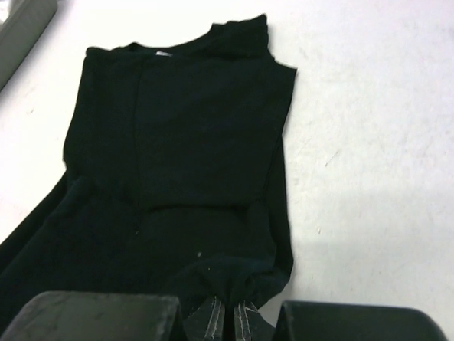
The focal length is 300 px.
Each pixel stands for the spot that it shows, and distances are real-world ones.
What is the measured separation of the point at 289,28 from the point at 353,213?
22.8 centimetres

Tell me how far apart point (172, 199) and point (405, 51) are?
28.2 cm

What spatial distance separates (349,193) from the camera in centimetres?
26.7

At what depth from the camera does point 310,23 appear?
348 mm

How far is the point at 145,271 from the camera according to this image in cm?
27.6

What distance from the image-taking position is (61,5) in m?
0.484

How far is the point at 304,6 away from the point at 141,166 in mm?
271

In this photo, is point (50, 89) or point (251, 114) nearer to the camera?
point (251, 114)

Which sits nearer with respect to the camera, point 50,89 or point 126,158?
point 126,158

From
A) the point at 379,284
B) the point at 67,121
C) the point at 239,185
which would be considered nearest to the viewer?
the point at 379,284

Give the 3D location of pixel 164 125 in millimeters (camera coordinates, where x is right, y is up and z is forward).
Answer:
(-70, 51, 338)

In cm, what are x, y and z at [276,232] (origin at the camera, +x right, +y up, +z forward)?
(4.4, -5.5, 26.9)

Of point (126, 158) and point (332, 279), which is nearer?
point (332, 279)

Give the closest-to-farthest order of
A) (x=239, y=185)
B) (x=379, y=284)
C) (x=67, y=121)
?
1. (x=379, y=284)
2. (x=239, y=185)
3. (x=67, y=121)

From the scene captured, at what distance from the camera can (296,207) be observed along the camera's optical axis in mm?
274

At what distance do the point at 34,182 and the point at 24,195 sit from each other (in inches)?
0.75

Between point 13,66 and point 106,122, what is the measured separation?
22.6cm

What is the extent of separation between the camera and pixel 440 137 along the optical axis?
266 millimetres

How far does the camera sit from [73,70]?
415 millimetres

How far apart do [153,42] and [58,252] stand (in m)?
0.280

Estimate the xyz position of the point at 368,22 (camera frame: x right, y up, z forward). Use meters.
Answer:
(0.157, 0.165, 0.330)

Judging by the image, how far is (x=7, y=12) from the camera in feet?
1.538

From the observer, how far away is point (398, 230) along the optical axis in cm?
24.7
